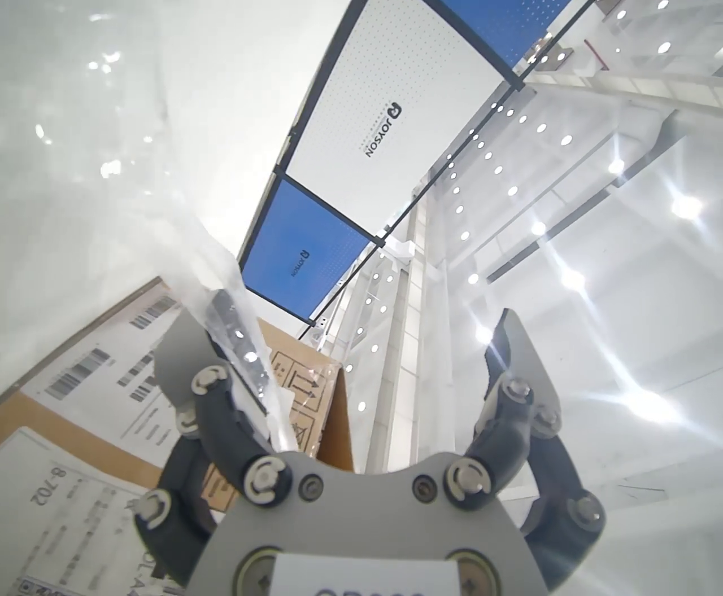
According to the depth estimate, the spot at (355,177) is 2.20 m from the camera.
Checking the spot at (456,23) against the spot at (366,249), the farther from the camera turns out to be the spot at (366,249).
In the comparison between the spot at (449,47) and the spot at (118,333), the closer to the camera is the spot at (118,333).
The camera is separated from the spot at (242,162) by 0.22 m.
